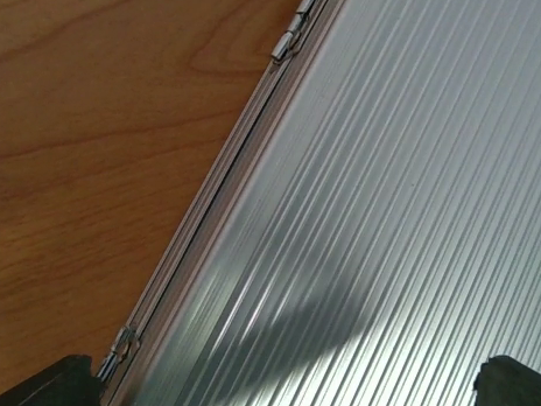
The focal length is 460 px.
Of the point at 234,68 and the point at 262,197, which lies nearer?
the point at 262,197

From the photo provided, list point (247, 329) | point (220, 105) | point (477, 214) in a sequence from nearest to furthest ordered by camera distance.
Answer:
point (247, 329) → point (477, 214) → point (220, 105)

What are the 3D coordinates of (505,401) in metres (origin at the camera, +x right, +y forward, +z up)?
(0.042, 0.079, -0.036)

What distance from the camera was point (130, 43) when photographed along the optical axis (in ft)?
0.490

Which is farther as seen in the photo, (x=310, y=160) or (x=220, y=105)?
(x=220, y=105)

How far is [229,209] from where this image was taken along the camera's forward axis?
10.3 cm

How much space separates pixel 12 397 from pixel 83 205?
0.079m

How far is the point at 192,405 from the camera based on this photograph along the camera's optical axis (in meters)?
0.096

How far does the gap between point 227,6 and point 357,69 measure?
0.067 m

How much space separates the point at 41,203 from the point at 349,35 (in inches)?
4.00

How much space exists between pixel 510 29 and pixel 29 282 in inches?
6.53

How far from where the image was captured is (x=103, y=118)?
0.146m

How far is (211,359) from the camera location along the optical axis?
0.320 ft

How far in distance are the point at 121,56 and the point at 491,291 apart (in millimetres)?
134

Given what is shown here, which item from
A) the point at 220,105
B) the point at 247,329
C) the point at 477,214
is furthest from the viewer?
the point at 220,105

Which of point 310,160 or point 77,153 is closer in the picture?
point 310,160

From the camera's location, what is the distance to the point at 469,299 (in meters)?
0.126

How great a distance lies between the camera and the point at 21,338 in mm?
136

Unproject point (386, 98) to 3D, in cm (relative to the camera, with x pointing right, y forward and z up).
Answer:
(3.0, 11.9, 2.7)

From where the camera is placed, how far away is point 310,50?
11.4 cm

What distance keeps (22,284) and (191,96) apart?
0.079 m

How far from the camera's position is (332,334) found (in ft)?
0.358

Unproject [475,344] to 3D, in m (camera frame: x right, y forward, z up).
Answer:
(0.058, 0.126, -0.040)
